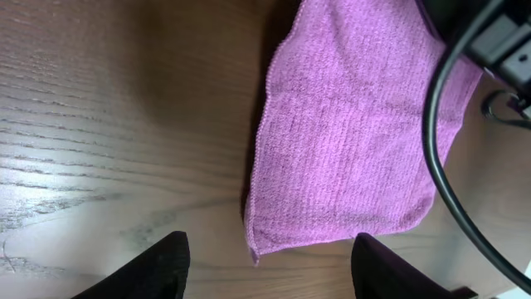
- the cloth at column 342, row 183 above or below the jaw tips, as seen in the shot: above
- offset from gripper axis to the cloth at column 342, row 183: right by 8 cm, down by 8 cm
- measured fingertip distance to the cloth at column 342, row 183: 20 cm
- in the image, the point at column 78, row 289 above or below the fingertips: below
